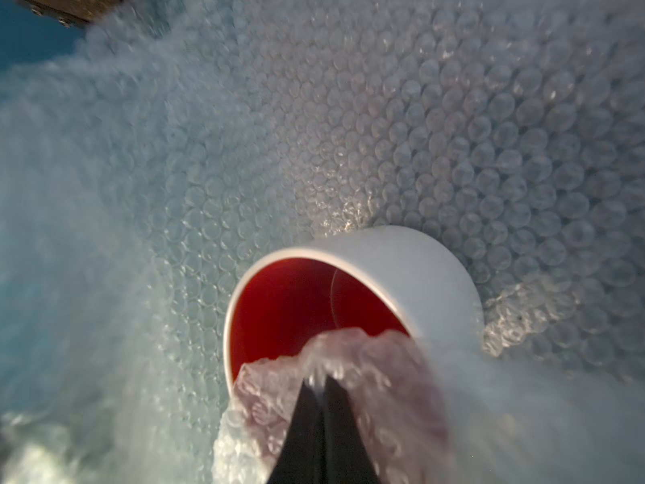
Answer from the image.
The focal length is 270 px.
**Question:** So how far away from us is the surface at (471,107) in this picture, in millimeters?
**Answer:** 121

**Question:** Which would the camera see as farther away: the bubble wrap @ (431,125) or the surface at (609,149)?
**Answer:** bubble wrap @ (431,125)

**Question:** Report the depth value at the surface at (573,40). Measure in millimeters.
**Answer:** 102

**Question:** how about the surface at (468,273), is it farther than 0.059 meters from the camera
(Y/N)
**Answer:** Y

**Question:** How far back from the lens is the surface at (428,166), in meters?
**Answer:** 0.135

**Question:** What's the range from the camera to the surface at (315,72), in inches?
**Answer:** 6.2

